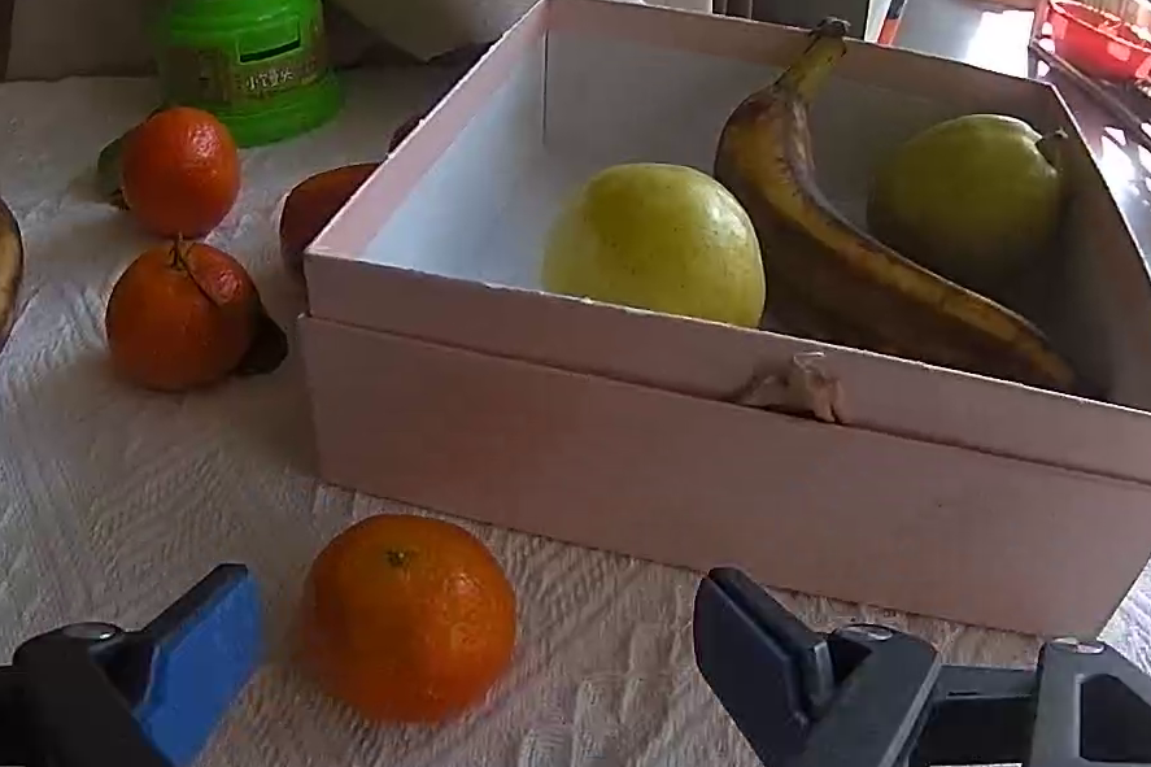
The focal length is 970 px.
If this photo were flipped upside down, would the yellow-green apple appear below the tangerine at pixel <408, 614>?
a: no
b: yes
b: yes
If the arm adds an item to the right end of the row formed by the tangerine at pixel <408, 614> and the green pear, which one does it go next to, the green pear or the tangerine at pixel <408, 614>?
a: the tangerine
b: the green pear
b: the green pear
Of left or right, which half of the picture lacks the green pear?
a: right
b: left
b: left
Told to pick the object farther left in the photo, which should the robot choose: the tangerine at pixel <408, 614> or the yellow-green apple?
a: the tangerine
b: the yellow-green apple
a: the tangerine
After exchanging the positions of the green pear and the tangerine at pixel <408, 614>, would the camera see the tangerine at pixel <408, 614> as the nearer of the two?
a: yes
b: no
b: no
